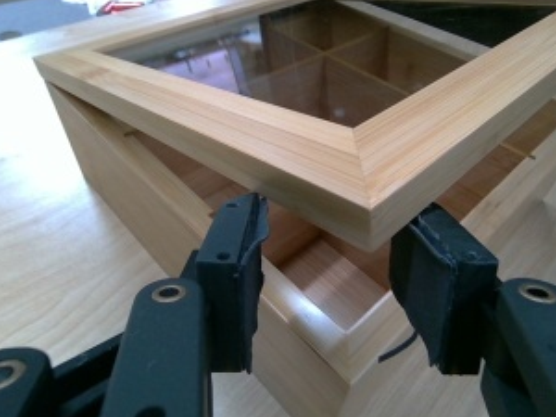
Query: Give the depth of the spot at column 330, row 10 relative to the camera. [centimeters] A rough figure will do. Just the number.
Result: 33
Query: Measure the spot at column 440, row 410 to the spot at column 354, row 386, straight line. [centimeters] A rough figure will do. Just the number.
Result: 9
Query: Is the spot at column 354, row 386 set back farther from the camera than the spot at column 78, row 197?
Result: No.
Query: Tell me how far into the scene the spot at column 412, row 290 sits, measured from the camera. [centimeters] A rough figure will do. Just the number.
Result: 9
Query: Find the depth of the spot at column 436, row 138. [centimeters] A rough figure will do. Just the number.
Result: 9
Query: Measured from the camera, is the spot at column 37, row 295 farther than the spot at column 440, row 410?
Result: Yes.
